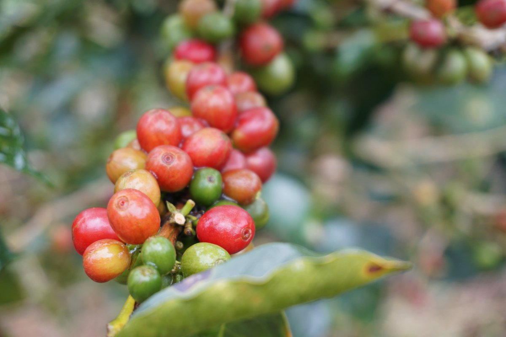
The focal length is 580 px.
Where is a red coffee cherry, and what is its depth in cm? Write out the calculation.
Pixel: (227, 228)
Endpoints: (197, 224), (254, 232)
Size in the image = sqrt((254 - 197)^2 + (232 - 224)^2) = 58 px
Actual size ≈ 1.6 cm
Depth = focal length * actual size / size in the image = 580 * 1.6 / 58 = 16.0 cm
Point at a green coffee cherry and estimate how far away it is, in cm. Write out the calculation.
Pixel: (202, 258)
Endpoints: (181, 265), (226, 250)
Size in the image = sqrt((226 - 181)^2 + (265 - 250)^2) = 47 px
Actual size ≈ 1.3 cm
Depth = focal length * actual size / size in the image = 580 * 1.3 / 47 = 16.0 cm
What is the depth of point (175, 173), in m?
0.170
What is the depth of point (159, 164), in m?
0.169
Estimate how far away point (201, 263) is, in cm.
15.2
